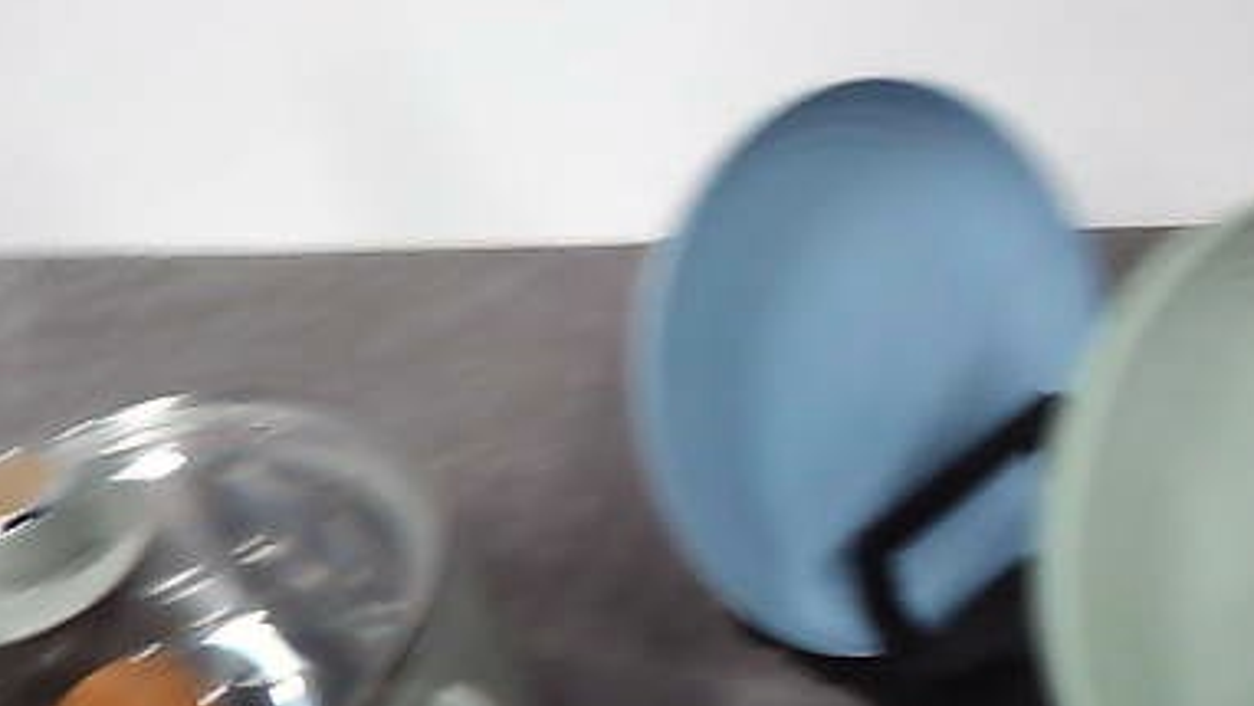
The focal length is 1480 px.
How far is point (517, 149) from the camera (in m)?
0.872
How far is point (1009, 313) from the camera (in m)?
0.562
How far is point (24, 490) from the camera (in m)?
0.430
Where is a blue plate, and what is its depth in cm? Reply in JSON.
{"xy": [874, 287], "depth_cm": 54.4}
